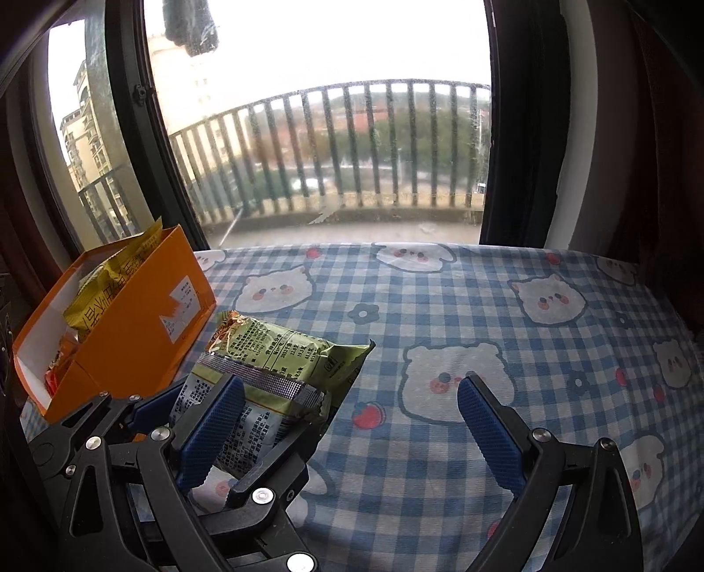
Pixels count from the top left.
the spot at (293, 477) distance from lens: 8.1 centimetres.
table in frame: YES.
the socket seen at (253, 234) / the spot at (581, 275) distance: Not in frame.
